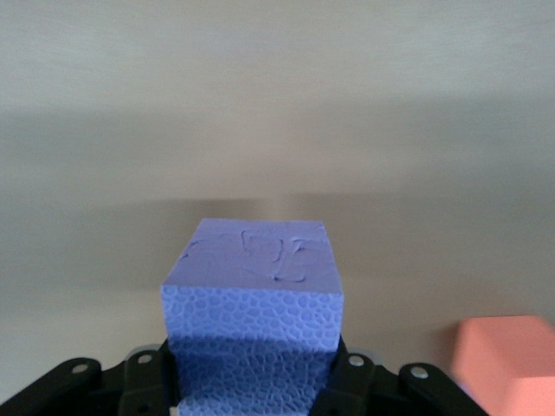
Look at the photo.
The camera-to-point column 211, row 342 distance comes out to one hundred thirteen millimetres.
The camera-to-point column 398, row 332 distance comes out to two hundred eighty-three millimetres.
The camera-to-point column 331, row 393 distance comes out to ninety millimetres.
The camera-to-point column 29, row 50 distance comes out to one hundred ninety-seven millimetres.
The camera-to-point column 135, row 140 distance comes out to two hundred eighteen millimetres.
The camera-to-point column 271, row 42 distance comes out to two hundred one millimetres.
